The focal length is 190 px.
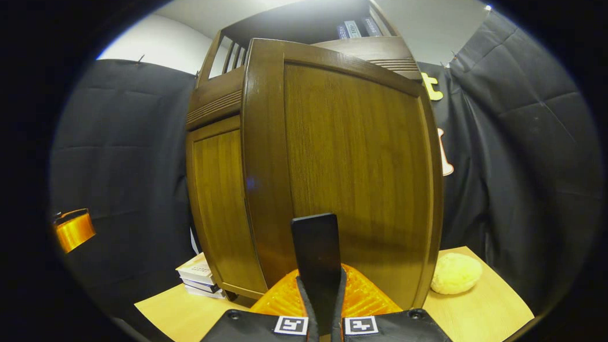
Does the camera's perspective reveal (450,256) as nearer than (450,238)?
Yes

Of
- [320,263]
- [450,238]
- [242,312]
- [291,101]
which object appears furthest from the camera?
[450,238]

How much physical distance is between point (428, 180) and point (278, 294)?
0.750 ft

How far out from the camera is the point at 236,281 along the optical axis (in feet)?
1.162

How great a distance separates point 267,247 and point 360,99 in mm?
184

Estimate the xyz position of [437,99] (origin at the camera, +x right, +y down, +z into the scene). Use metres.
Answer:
(0.774, -0.520, 0.830)

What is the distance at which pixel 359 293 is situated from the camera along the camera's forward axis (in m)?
0.086

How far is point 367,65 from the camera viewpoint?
0.179m

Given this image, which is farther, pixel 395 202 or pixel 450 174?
pixel 450 174

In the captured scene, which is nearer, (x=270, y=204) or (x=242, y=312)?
(x=242, y=312)

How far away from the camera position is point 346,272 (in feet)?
0.383

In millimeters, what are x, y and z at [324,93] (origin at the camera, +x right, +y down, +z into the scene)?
(18, -87, 170)

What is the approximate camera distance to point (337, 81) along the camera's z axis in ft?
0.569

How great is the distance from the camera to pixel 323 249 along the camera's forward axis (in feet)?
0.383

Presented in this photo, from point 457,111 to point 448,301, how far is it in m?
1.079

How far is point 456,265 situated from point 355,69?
0.569 m

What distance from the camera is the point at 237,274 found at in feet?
1.145

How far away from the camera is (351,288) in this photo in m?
0.093

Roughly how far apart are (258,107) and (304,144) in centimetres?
5.5

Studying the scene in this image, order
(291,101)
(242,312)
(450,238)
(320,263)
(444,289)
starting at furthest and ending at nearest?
1. (450,238)
2. (444,289)
3. (291,101)
4. (320,263)
5. (242,312)

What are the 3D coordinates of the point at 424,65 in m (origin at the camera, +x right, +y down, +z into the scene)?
(0.764, -0.844, 0.868)

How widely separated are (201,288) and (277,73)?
64.1cm

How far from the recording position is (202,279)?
39.5cm
